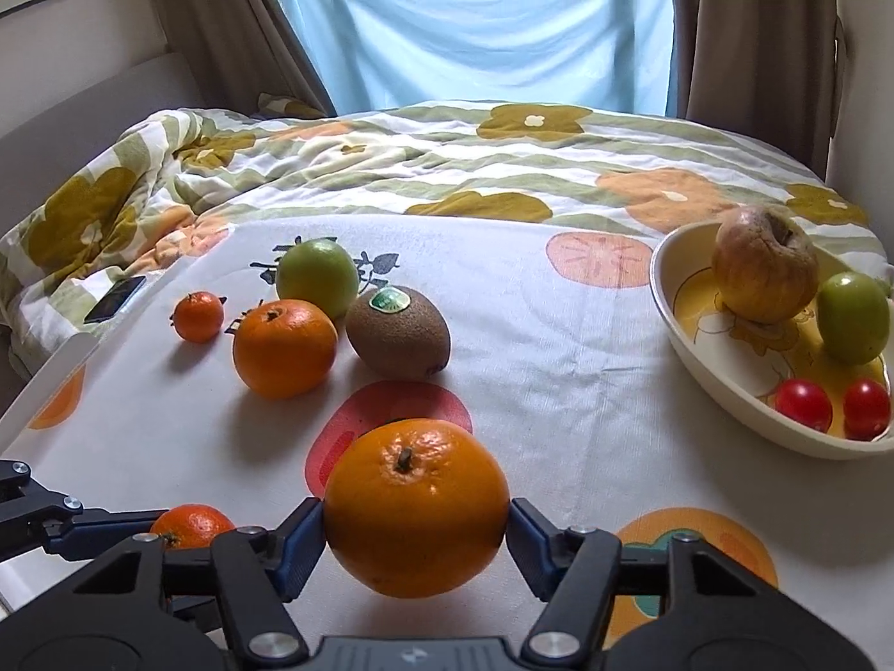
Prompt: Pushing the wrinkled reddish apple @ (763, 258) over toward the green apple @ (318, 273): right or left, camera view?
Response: left

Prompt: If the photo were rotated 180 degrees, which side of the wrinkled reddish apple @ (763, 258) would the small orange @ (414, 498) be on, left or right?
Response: right

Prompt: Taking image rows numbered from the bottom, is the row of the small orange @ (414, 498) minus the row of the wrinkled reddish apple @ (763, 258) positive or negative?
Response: negative

